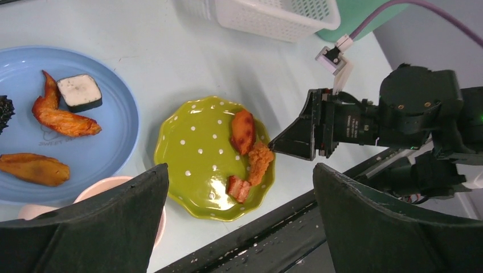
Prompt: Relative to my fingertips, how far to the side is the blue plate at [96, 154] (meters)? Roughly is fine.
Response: Left 0.19 m.

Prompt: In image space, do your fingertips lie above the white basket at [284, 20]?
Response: No.

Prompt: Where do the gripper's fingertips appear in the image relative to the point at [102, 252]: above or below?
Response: Above.

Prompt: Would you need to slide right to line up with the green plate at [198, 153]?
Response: No.

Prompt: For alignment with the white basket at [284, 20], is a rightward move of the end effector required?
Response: Yes.

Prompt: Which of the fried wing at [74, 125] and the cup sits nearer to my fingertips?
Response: The cup.

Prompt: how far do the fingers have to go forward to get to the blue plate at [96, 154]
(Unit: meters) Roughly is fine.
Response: 0.11 m.

